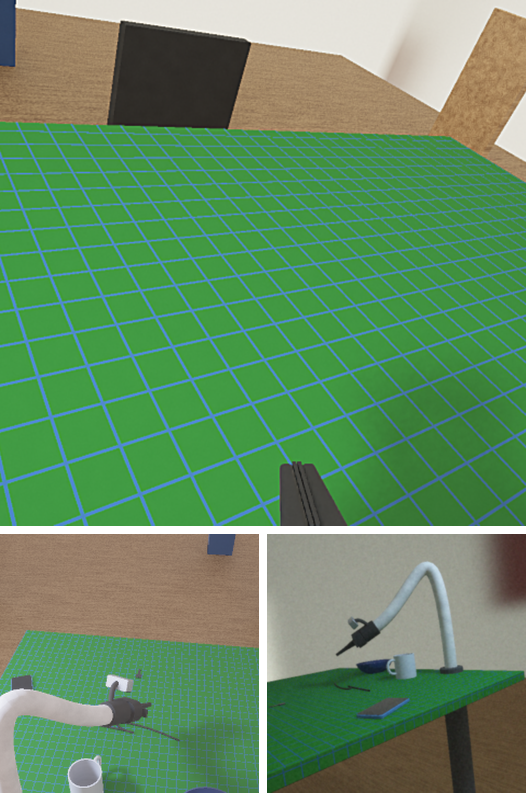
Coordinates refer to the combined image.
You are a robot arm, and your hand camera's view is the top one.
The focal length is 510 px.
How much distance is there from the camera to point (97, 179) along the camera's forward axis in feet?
1.43

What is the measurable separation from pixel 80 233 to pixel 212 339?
13.3cm

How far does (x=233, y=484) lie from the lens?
24.7 cm

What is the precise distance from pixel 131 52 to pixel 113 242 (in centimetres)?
205.5

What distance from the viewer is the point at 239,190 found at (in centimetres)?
49.8

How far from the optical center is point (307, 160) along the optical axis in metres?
0.61

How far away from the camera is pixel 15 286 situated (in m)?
0.30

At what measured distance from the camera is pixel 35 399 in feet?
0.82

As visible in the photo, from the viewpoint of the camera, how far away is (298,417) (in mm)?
294

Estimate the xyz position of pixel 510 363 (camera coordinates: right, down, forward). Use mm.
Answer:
(189, 77, 402)

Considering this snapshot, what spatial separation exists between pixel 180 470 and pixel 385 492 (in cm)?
11.0

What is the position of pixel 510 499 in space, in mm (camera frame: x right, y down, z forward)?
(139, 133, 295)

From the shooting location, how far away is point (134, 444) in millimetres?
247

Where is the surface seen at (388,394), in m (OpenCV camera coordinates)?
(0.080, 0.085, 0.332)

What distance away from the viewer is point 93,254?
0.35 m
